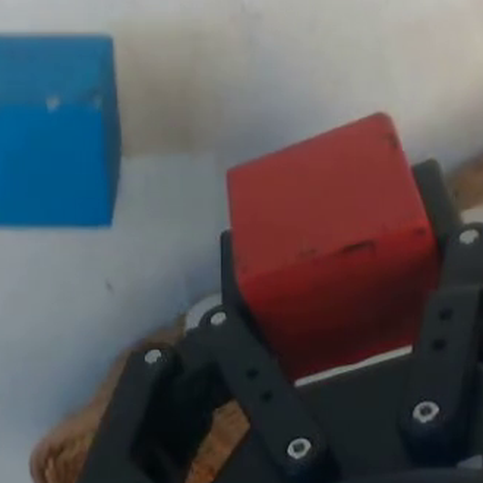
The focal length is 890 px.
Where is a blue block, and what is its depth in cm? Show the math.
Pixel: (31, 100)
Opposite edges: (31, 37), (31, 226)
Size in the image = 226 - 37 = 189 px
True size ~ 6.4 cm
Distance from the camera = focal length * true size / size in the image = 890 * 6.4 / 189 = 30.1 cm
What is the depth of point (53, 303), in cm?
40.2
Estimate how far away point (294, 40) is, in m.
0.314
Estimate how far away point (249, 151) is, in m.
0.346
